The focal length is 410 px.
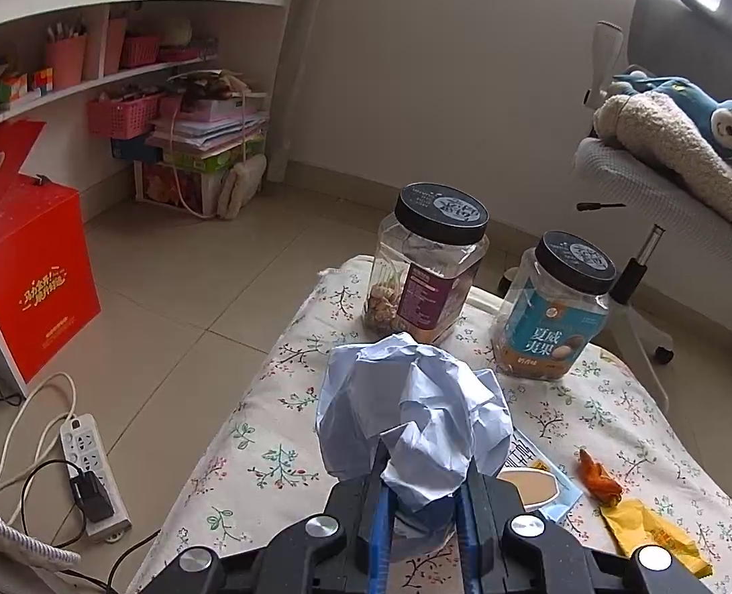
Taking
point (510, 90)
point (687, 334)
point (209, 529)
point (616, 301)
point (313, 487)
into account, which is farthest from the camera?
point (687, 334)

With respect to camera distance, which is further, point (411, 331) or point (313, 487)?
point (411, 331)

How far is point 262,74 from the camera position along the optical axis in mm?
1117

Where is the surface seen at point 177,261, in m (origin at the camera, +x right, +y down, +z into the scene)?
(-0.479, -0.099, 0.973)

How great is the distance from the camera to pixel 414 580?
25.7 centimetres

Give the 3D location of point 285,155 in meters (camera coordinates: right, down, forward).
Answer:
(-0.265, -0.455, 1.259)

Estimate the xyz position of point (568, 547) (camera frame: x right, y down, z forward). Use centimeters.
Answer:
(3.7, 4.6, 6.0)

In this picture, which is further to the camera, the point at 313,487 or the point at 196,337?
the point at 196,337

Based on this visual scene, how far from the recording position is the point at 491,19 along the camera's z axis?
95.3cm

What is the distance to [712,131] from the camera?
507 mm

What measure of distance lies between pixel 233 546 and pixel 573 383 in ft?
1.38

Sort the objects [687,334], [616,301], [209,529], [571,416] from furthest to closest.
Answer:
[687,334] > [616,301] > [571,416] > [209,529]

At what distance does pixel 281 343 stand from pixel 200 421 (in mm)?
298

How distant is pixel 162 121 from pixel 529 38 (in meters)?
1.03

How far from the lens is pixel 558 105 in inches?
40.46

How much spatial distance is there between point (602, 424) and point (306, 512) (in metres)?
0.34

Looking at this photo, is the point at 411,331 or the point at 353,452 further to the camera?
the point at 411,331

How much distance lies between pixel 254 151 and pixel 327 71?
0.33 m

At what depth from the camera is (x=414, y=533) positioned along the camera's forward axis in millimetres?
99

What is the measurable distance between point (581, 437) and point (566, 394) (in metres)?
0.06

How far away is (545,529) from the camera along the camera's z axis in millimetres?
66

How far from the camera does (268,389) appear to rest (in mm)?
388

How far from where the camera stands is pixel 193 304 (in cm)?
86.1
